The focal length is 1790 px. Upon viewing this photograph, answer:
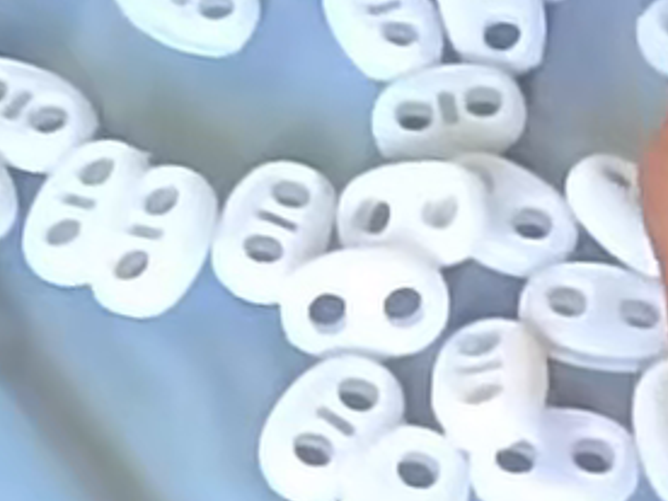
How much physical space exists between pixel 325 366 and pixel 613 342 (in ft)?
0.128

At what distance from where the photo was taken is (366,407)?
0.235m

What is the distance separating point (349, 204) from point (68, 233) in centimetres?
3.9

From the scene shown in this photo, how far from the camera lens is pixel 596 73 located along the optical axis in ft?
0.876

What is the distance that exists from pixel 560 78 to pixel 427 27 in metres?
0.021

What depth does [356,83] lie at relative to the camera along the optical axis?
0.264m

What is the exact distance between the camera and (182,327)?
0.243 metres

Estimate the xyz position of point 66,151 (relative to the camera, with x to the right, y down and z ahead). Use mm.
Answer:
(-38, -14, 255)

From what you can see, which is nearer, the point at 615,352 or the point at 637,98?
the point at 615,352

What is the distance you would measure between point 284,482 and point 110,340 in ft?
0.107

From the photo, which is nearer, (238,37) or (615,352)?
(615,352)

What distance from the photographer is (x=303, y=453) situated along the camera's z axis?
23.0 centimetres

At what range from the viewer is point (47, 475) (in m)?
0.231

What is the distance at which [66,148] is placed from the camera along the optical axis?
25.6cm

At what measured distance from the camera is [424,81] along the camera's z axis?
26.1 centimetres

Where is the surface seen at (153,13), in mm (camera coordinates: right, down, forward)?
(-27, -35, 269)

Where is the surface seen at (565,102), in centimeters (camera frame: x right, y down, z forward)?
(3.4, -2.2, 26.4)

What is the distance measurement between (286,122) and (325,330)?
36mm

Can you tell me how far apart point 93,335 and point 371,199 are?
43mm

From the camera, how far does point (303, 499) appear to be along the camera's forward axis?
22.9 centimetres

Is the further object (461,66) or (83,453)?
(461,66)
